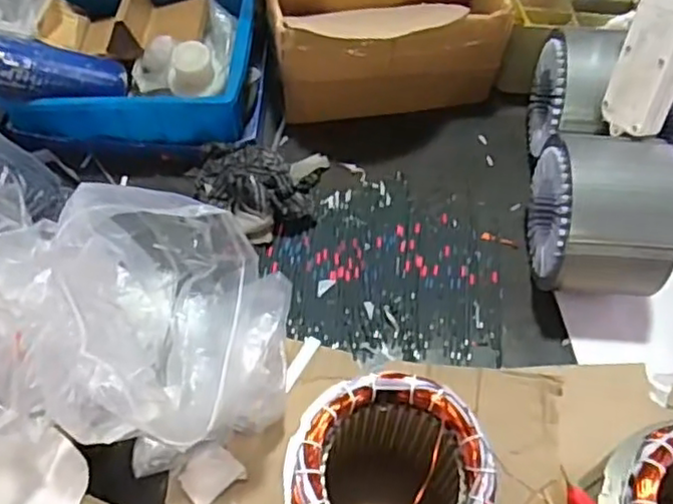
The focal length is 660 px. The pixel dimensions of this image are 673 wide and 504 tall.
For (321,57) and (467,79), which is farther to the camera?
(467,79)

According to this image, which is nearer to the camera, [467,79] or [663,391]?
[663,391]

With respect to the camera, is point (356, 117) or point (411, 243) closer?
point (411, 243)

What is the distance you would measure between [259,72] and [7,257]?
1.343 ft

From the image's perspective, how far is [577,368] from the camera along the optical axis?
67.3 centimetres

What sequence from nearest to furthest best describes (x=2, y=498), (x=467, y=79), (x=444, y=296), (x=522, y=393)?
(x=2, y=498), (x=522, y=393), (x=444, y=296), (x=467, y=79)

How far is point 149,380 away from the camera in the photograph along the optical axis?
1.876 feet

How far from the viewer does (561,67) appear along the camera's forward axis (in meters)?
0.713

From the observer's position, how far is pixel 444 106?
89.5 centimetres

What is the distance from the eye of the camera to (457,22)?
761 mm

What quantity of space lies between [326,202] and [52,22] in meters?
0.416

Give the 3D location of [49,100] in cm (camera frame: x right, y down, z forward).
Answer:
(-32.9, -17.4, 75.3)

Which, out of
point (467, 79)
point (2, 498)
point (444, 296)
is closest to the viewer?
point (2, 498)

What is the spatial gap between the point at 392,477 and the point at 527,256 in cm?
29.8

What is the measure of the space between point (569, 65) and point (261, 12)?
38.5cm

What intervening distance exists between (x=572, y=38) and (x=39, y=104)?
1.955 ft

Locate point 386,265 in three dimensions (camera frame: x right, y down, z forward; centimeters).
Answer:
(5.7, 1.5, 74.0)

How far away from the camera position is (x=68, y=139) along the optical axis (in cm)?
79.4

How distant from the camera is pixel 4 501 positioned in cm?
57.7

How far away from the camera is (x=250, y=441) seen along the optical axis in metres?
0.626

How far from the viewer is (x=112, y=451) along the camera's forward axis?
615 mm

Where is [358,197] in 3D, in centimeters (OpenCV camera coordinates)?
(2.7, -6.6, 79.8)

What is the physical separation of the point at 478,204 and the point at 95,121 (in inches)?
18.39
